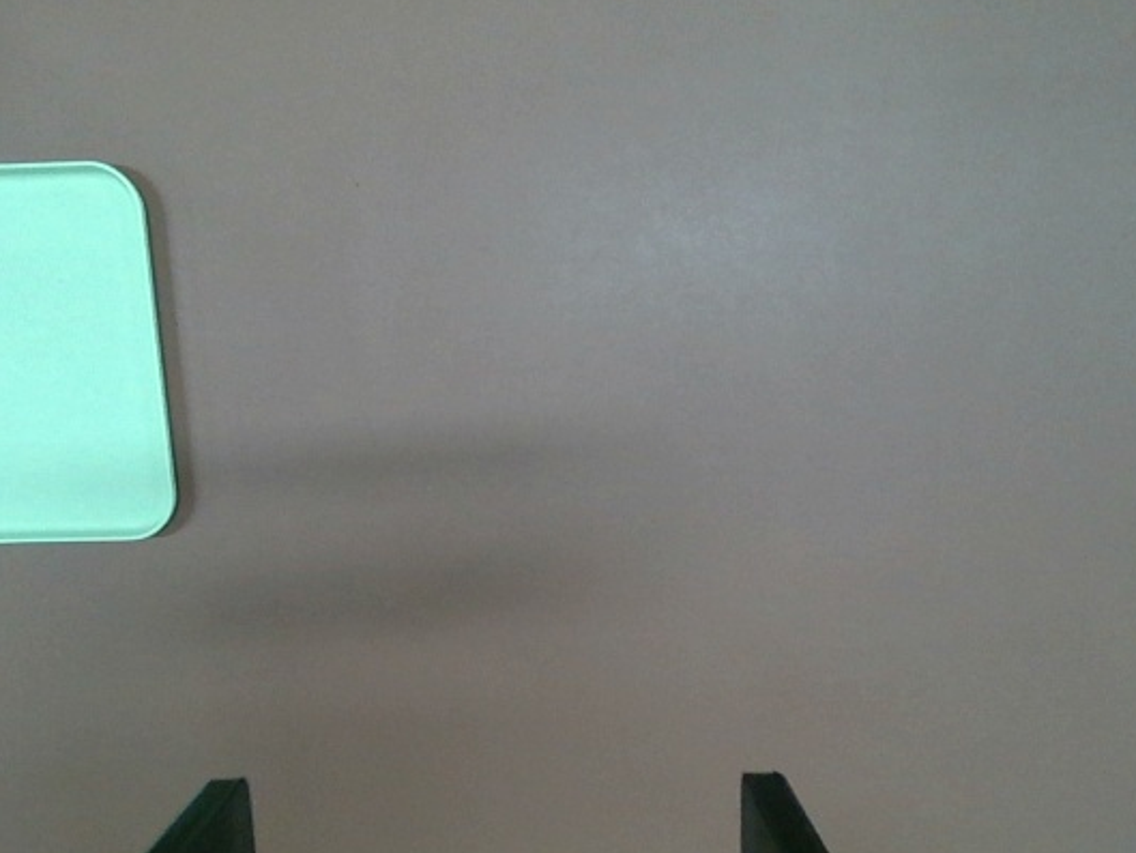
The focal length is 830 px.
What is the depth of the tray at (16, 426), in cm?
59.5
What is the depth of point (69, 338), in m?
0.590
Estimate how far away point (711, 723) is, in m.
0.637
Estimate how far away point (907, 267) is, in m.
0.566
